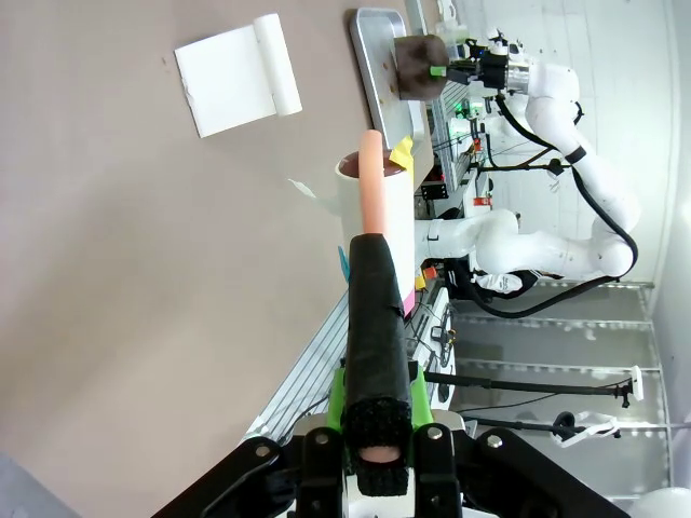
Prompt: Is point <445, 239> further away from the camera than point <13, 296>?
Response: yes

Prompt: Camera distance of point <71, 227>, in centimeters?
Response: 26.4 centimetres

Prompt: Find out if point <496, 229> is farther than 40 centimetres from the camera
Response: yes

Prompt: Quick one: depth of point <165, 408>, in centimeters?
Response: 35.0 centimetres

